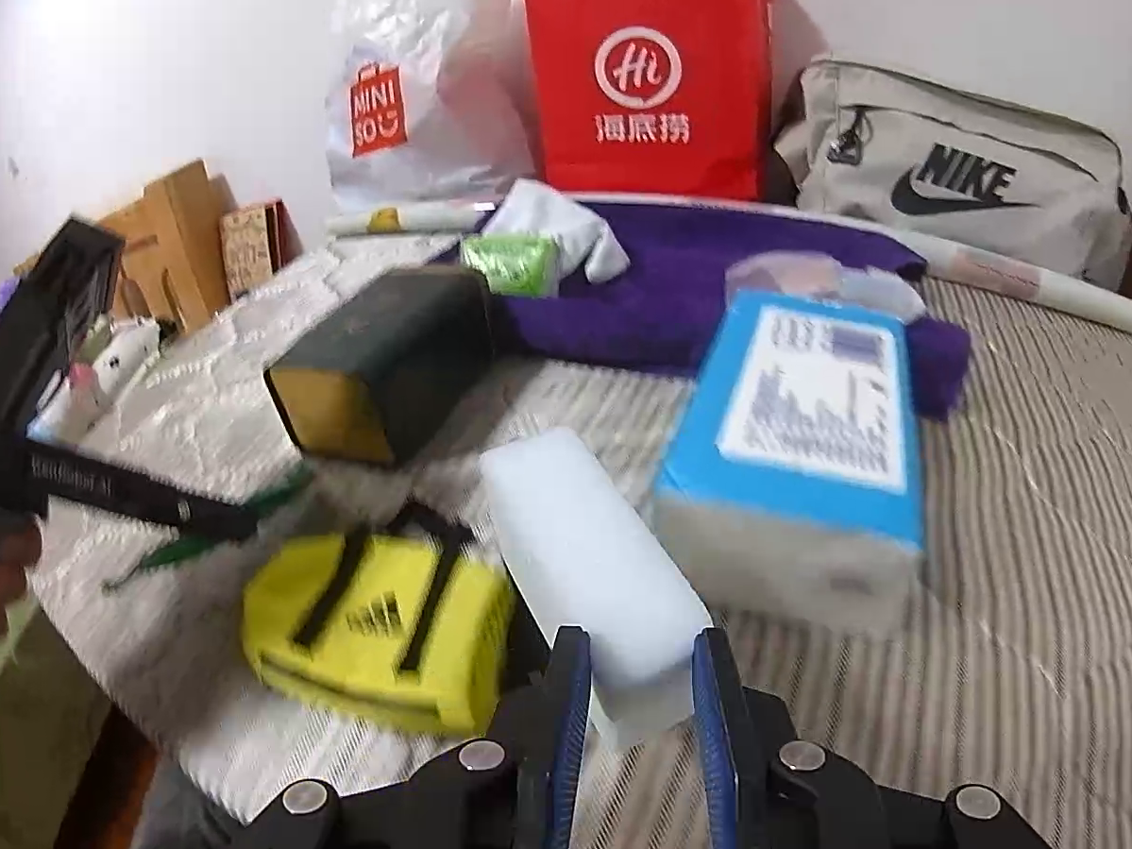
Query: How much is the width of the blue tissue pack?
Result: ~3.4 in.
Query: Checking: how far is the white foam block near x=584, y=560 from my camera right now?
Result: ~5.4 in.
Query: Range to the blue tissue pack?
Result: ~7.1 in.
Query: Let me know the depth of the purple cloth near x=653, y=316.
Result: ~12.4 in.
